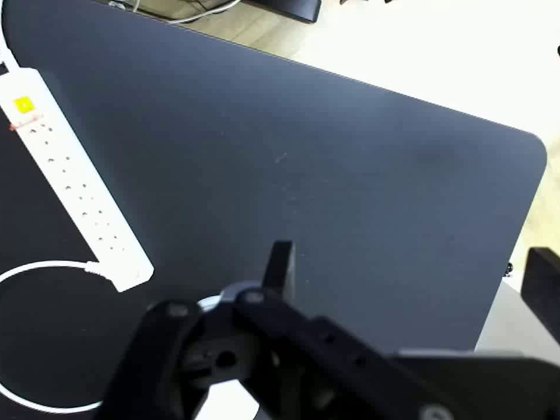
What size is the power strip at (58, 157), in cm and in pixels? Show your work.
Real span ≈ 32.5 cm
Edges: (8, 72), (134, 285)
Apparent span = sqrt((134 - 8)^2 + (285 - 72)^2) = 247 px
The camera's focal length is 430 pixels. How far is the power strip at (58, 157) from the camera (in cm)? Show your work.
Distance from the camera = focal length * real span / apparent span = 430 * 32.5 / 247 = 56.6 cm
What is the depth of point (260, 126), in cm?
63.8
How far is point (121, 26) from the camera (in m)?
0.563
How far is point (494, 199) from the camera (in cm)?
75.2
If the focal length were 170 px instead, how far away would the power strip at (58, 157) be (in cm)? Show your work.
Distance from the camera = focal length * real span / apparent span = 170 * 32.5 / 247 = 22.4 cm
